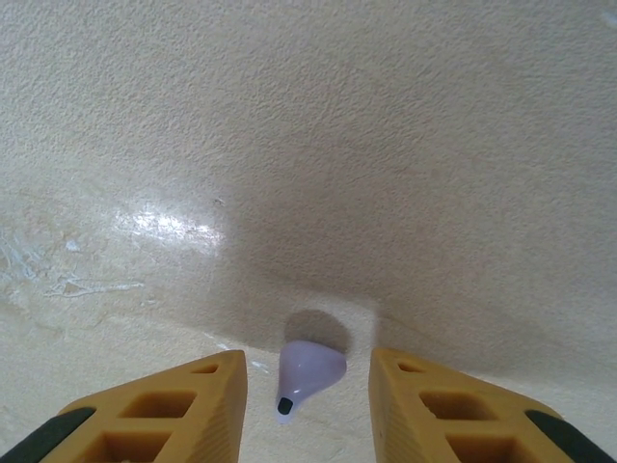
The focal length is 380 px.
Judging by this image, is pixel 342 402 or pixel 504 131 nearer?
pixel 504 131

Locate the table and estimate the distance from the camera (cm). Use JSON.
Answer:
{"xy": [405, 144], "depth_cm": 7.3}

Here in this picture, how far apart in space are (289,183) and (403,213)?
0.025 meters

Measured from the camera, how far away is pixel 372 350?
0.296ft

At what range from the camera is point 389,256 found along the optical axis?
8.4 centimetres

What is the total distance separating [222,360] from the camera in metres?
0.084

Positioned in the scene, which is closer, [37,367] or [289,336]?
[289,336]

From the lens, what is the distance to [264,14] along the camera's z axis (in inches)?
2.64

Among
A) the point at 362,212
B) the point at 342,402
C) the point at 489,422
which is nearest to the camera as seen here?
the point at 489,422

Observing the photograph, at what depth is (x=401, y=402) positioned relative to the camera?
0.219 feet

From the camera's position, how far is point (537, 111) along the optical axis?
67mm

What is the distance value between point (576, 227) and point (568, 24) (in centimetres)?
3.7

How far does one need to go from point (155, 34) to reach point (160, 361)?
8.6cm

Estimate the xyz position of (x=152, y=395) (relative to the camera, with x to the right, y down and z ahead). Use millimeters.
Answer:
(-29, 32, 72)

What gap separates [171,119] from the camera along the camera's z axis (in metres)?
0.078

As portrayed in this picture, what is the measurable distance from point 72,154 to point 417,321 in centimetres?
8.9

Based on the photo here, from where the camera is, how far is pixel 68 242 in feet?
0.318

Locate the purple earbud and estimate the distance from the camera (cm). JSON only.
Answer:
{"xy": [310, 369], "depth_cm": 9.1}

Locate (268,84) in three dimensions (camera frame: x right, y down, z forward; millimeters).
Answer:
(-7, -28, 72)
